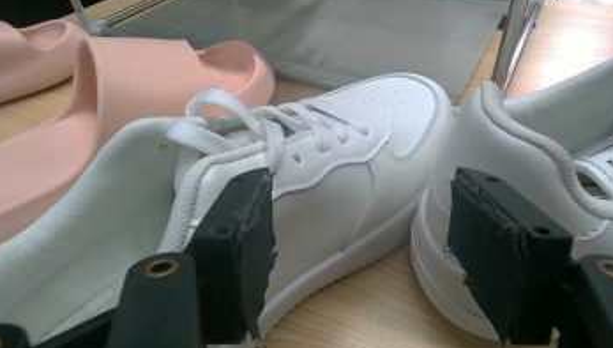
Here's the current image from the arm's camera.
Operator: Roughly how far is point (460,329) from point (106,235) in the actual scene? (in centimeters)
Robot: 16.6 cm
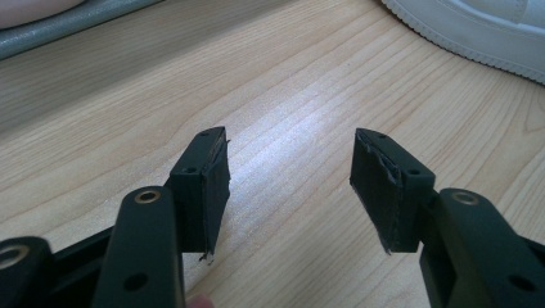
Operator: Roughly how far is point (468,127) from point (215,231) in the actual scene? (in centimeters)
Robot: 16.8 cm
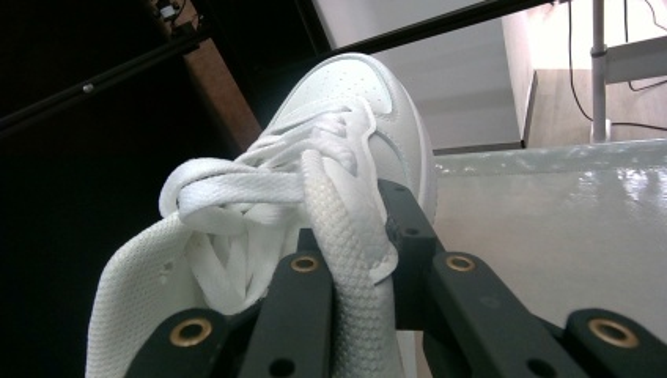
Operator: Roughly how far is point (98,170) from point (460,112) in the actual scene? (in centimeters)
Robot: 146.5 cm
